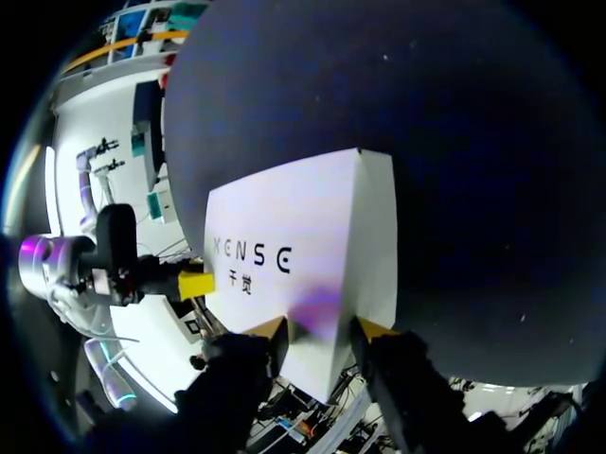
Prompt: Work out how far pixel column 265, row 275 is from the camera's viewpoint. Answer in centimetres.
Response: 12.8 centimetres.

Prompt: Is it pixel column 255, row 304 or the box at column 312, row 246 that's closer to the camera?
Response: The box at column 312, row 246.

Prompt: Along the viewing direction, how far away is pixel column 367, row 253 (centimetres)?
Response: 10.2 centimetres.

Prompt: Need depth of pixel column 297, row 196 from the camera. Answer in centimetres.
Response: 10.9 centimetres.

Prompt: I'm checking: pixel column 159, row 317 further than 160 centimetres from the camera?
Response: Yep.

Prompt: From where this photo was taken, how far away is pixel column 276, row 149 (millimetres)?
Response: 174 millimetres.

